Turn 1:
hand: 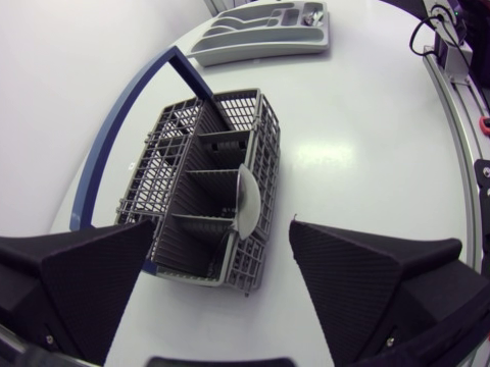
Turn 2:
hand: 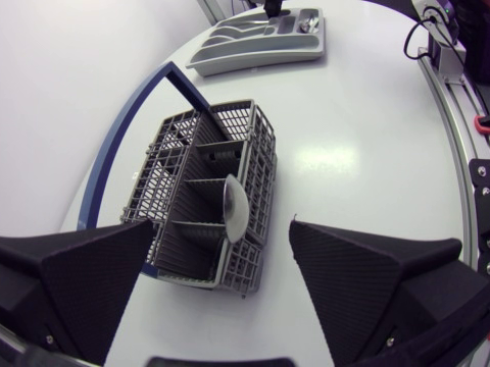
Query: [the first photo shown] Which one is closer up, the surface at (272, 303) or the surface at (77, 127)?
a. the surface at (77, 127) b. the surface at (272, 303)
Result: b.
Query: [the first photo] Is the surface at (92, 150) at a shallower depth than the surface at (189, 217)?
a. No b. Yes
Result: b.
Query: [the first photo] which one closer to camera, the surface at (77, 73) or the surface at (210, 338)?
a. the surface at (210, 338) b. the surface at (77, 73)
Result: a.
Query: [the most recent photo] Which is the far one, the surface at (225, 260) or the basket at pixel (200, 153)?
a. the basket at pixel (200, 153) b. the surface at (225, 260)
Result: a.
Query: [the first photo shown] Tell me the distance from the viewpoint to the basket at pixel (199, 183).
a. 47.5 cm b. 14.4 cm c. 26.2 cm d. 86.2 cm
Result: c.
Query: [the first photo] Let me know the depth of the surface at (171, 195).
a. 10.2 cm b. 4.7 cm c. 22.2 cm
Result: c.
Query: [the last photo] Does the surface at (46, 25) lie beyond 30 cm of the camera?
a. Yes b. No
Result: a.
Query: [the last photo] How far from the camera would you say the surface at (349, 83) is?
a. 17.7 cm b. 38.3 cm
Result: b.
